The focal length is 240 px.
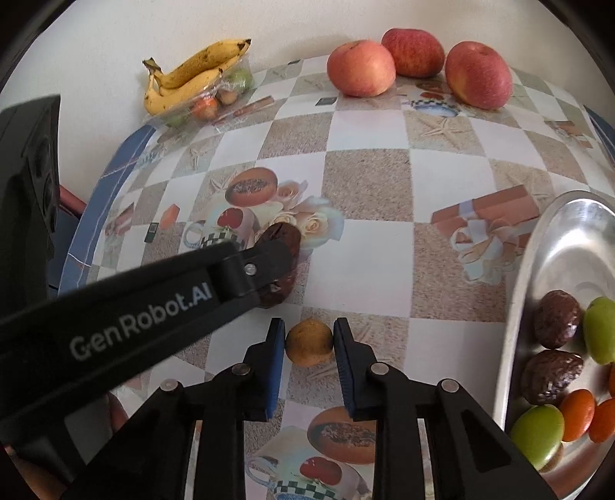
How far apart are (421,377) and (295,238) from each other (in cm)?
11.6

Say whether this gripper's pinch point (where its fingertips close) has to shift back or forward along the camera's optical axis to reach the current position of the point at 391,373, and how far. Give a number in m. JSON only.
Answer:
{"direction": "back", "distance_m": 0.053}

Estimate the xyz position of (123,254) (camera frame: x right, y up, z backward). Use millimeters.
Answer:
(-240, 13, -243)

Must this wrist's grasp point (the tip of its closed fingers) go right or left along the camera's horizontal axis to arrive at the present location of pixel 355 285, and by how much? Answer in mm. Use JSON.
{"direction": "right", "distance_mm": 30}

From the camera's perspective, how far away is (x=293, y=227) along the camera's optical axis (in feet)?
0.50

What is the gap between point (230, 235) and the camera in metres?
0.19

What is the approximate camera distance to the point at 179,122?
30.4 cm

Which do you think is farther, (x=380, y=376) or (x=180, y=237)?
(x=180, y=237)

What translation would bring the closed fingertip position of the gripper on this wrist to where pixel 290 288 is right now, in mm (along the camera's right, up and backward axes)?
(-11, 21, -16)

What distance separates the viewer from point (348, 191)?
0.546 ft

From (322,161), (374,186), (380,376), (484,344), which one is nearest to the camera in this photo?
(380,376)

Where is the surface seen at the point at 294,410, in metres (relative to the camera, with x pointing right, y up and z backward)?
(-0.008, -0.092, -0.128)

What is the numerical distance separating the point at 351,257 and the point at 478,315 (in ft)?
0.30

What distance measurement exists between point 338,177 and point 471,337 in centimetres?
14.7

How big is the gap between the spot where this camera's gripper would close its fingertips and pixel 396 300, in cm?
5.5

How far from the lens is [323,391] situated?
12.8 centimetres

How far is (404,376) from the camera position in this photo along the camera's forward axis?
0.242 ft

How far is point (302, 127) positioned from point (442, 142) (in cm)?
13.1

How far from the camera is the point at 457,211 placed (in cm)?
13.4

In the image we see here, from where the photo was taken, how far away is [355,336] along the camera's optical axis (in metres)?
0.14

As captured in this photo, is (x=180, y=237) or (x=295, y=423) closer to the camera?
(x=295, y=423)

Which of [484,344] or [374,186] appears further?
[374,186]

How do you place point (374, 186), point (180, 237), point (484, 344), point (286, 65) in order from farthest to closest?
point (286, 65) → point (180, 237) → point (374, 186) → point (484, 344)

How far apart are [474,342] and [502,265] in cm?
5.4

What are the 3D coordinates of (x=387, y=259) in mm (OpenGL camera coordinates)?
(51, 3, -144)

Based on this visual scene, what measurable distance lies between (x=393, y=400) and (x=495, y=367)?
0.317 ft

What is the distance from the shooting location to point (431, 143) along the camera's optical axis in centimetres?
15.4
